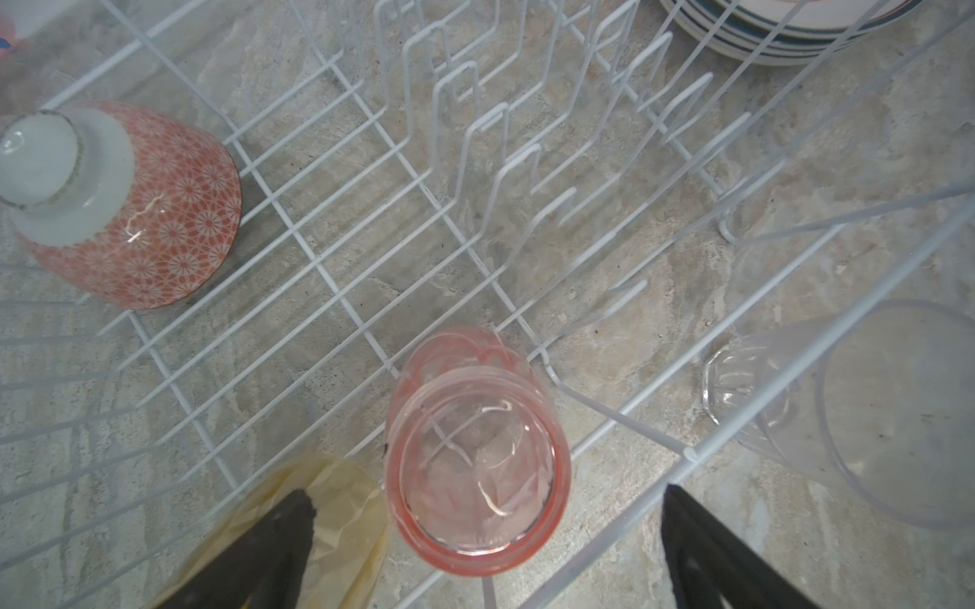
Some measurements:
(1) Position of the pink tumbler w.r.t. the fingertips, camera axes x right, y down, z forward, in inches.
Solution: (0.0, -0.3, 0.8)
